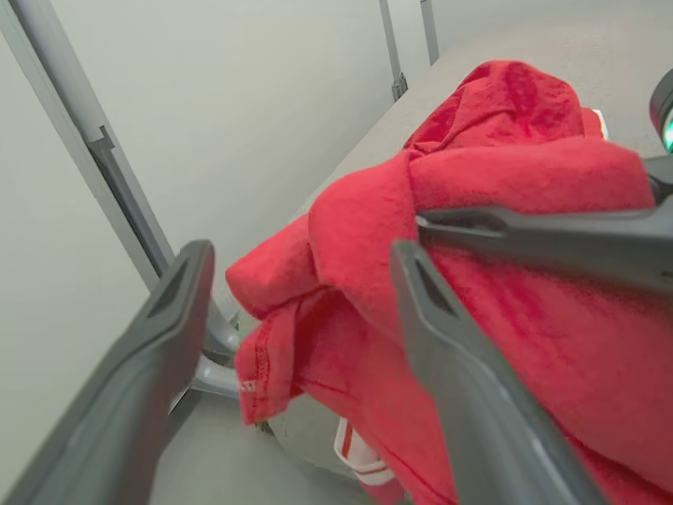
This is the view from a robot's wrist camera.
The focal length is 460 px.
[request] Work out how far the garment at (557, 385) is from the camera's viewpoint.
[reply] Roughly 135 mm
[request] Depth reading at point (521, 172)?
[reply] Roughly 141 mm
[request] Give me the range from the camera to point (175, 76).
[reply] Roughly 706 mm
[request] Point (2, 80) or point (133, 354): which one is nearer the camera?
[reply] Point (133, 354)
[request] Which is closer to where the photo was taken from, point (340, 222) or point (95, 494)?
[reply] Point (95, 494)
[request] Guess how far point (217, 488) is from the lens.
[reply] Roughly 679 mm
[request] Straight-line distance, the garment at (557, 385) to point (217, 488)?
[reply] Roughly 669 mm
